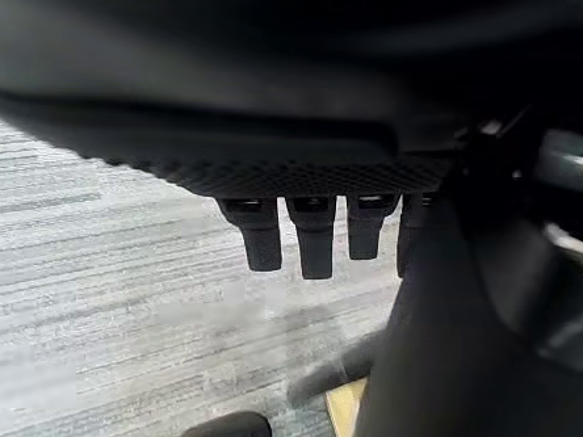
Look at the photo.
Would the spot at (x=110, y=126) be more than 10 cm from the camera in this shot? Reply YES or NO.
NO
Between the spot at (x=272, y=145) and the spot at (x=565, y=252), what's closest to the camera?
The spot at (x=565, y=252)
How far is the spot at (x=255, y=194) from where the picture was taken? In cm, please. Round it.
About 10 cm
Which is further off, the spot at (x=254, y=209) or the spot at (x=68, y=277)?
The spot at (x=68, y=277)
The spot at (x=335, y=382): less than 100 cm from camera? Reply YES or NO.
YES
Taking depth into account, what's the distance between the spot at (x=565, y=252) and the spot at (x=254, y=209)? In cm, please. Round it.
About 10 cm
